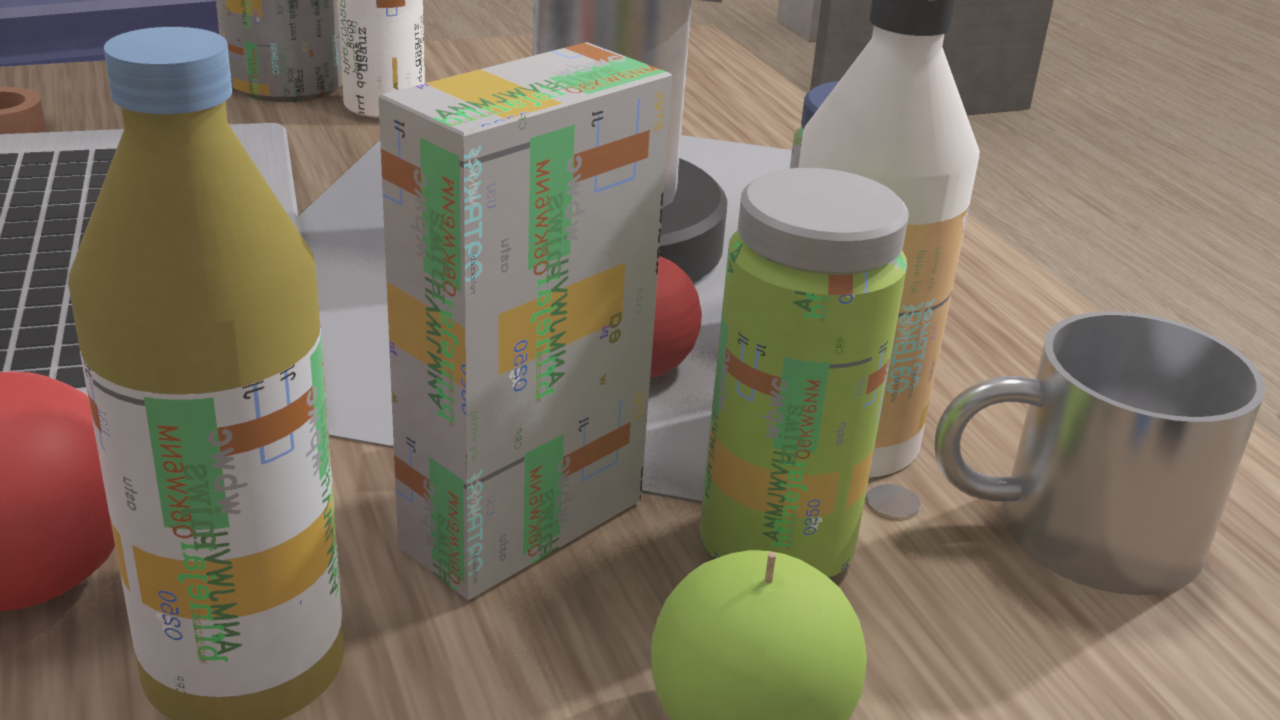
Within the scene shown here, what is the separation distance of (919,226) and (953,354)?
6.68 inches

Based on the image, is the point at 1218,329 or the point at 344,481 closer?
the point at 344,481

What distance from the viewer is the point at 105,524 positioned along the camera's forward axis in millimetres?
450

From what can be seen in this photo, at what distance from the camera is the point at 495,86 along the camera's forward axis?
0.423 m

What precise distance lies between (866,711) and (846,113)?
0.707 feet

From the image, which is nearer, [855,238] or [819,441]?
[855,238]

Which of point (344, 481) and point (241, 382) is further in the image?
point (344, 481)

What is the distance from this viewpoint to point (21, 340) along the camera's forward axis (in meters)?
0.589

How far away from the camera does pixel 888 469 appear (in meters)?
0.561

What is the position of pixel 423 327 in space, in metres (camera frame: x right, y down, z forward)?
(-0.071, -0.011, 0.438)

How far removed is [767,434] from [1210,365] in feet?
0.630

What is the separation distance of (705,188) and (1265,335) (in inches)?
72.53

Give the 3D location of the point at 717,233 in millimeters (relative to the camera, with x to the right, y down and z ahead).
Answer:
(41, -66, 699)

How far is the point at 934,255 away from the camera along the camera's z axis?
511mm

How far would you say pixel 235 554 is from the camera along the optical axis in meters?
0.389

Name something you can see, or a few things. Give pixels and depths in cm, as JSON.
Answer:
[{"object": "box", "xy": [520, 303], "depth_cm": 43.5}, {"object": "mug", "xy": [1112, 459], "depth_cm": 48.1}]

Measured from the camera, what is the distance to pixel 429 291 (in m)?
0.429

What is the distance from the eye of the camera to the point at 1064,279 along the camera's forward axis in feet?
7.849
